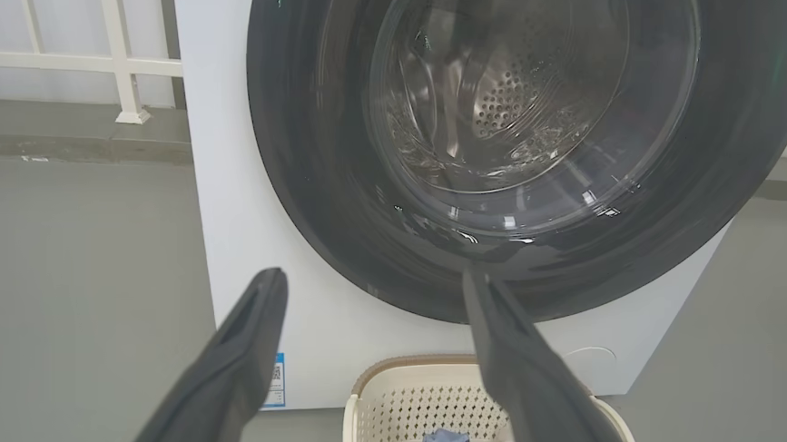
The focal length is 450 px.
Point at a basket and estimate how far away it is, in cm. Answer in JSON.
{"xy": [418, 393], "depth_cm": 54.9}
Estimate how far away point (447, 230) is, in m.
0.454
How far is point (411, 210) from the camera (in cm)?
43.9
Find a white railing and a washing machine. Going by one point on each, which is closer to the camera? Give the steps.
White railing: pixel (120, 63), depth ≈ 99.7 cm
Washing machine: pixel (503, 57), depth ≈ 42.6 cm
Compare the depths: 42.6 < 99.7
Closer: washing machine
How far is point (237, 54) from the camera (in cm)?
34.4
